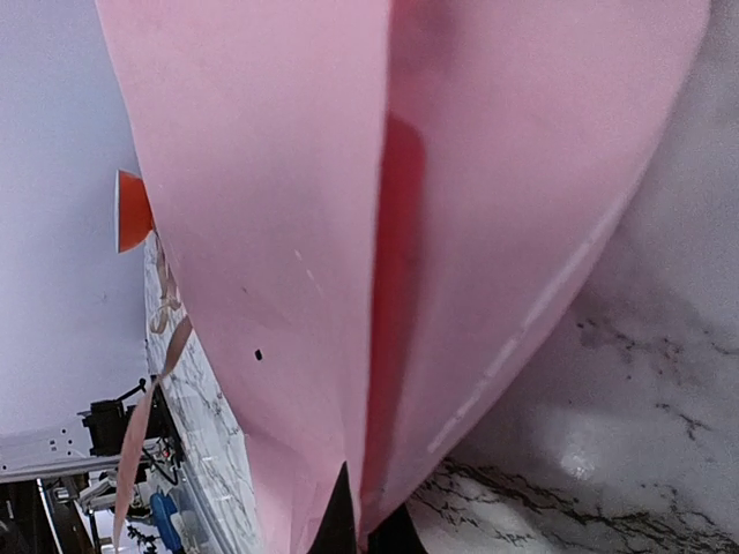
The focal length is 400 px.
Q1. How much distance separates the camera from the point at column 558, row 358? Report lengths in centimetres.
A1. Approximately 7.6 cm.

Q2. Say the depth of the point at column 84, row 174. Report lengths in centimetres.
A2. Approximately 59.7 cm.

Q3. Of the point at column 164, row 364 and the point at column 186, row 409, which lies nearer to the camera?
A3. The point at column 186, row 409.

